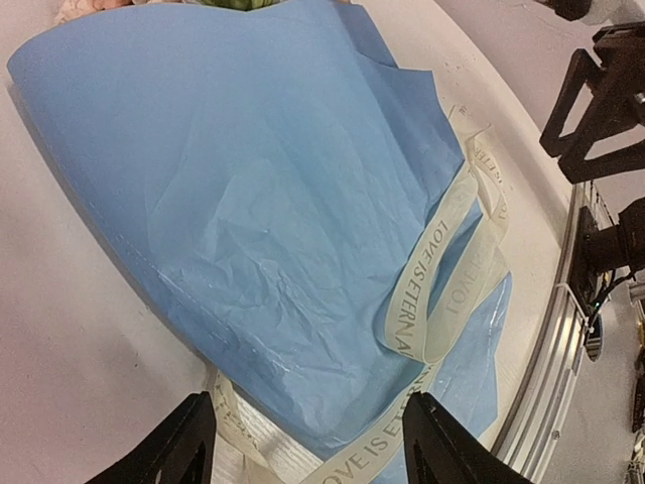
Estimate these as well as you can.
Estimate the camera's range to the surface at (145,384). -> Its depth is about 0.15 metres.
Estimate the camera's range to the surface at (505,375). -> Its depth is about 0.27 metres.
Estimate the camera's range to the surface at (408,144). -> Its depth is about 0.23 metres.
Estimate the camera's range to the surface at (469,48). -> Its depth is about 0.45 metres.
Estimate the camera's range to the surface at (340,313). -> Its depth is about 0.17 metres.
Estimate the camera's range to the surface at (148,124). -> Its depth is about 0.13 metres.
